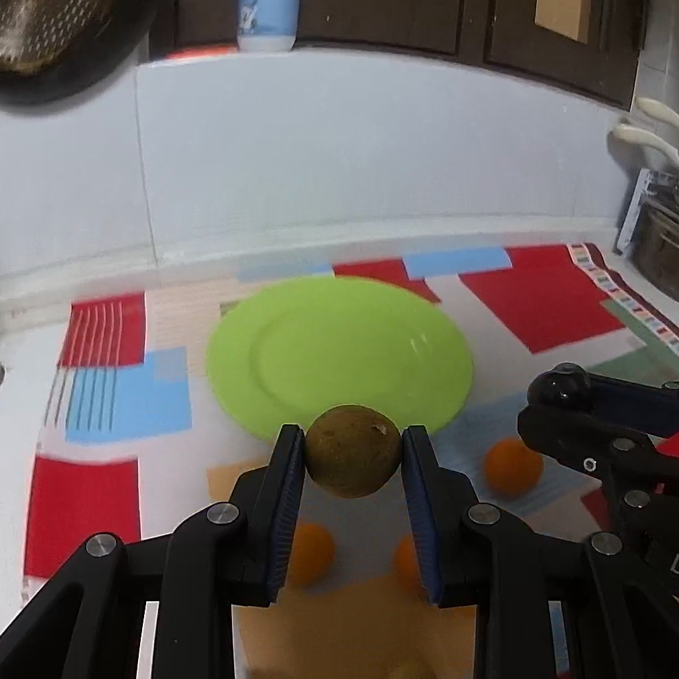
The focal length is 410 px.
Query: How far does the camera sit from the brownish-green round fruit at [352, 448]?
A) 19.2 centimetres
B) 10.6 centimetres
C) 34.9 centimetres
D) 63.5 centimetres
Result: B
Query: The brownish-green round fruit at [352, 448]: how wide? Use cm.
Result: 2.7 centimetres
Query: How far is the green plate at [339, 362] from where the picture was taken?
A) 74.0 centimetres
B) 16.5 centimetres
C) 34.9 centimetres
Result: C
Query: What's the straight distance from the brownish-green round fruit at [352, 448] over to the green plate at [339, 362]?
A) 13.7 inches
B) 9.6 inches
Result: B
